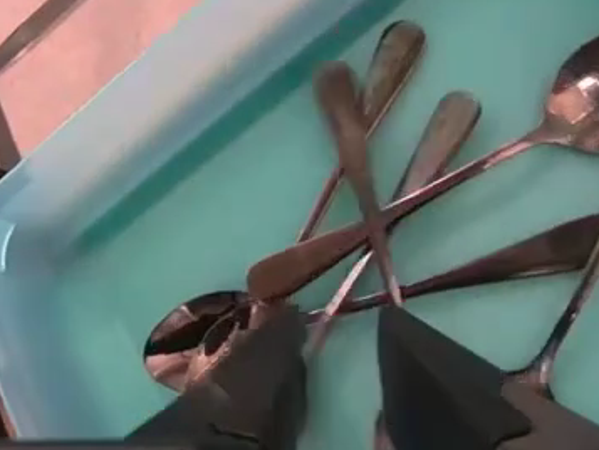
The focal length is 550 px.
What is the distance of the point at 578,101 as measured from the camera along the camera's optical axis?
0.609 ft

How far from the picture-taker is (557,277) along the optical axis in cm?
18.7

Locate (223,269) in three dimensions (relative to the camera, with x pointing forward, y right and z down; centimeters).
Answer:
(23.1, -3.2, 1.9)

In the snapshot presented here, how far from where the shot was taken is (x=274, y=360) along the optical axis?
0.262 feet

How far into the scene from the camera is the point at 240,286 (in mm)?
227

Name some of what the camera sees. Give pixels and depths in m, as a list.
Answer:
- dark spoons (453, 178): 0.199 m

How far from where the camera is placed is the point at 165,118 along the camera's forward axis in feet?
0.73

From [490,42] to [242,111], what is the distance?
0.332 feet

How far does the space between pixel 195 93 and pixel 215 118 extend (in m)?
0.02

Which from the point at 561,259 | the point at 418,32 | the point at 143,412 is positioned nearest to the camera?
the point at 561,259

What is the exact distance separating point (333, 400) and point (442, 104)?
0.391ft

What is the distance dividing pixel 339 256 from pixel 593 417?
10.1 centimetres

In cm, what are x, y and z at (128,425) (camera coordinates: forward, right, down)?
(23.5, -7.5, 8.8)

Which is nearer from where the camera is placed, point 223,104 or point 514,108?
point 514,108

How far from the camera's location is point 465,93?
0.20 m

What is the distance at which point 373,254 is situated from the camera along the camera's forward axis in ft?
0.68

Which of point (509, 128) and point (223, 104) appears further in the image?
point (223, 104)

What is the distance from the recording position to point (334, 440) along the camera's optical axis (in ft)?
0.67
